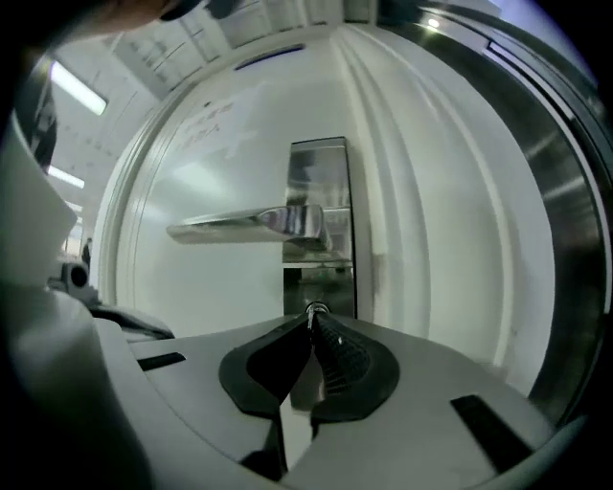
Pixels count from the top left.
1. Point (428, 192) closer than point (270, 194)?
Yes.
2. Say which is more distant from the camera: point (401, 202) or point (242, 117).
point (242, 117)
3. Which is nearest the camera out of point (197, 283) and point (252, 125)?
point (197, 283)
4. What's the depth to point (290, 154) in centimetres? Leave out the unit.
16.6
